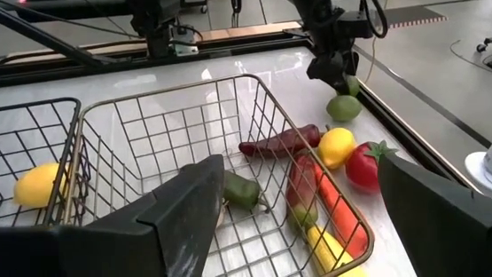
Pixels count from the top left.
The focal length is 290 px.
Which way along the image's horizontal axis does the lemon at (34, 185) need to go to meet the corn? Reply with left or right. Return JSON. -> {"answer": "right"}
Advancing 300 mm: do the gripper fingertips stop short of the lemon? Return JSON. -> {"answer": false}
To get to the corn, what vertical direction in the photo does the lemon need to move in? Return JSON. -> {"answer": "down"}
